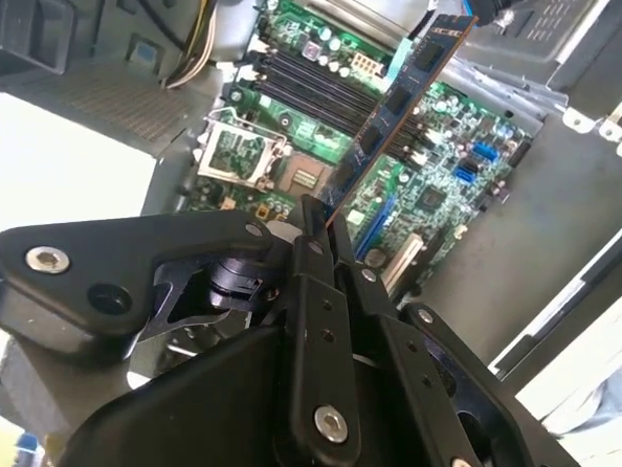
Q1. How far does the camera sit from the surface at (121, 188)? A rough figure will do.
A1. Approx. 8 inches.

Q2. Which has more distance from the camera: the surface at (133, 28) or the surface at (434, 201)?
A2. The surface at (434, 201).

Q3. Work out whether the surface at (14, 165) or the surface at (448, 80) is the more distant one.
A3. The surface at (448, 80).

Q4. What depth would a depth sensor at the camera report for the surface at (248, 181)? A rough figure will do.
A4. Approx. 14 inches.

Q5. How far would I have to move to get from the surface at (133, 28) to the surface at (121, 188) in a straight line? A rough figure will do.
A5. Approx. 7 inches.

